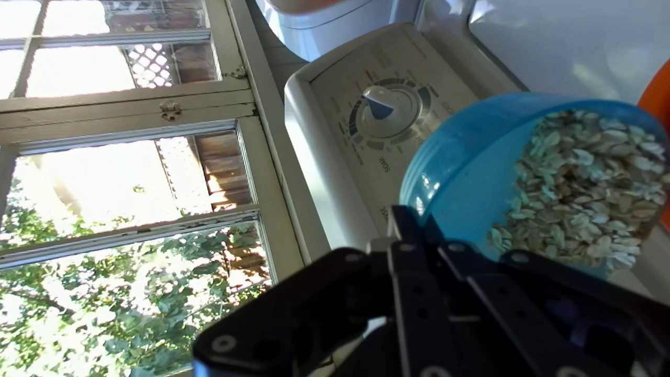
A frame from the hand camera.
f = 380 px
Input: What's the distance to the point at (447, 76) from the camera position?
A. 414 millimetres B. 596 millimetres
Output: A
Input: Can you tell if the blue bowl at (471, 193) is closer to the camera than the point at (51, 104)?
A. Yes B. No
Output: A
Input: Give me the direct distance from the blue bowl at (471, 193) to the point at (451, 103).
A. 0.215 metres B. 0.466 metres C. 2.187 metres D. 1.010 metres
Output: A
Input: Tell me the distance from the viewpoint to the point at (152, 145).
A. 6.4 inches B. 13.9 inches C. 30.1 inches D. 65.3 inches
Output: C
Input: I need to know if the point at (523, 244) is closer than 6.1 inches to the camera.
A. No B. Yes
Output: A
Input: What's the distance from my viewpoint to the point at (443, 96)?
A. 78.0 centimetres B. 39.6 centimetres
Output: B
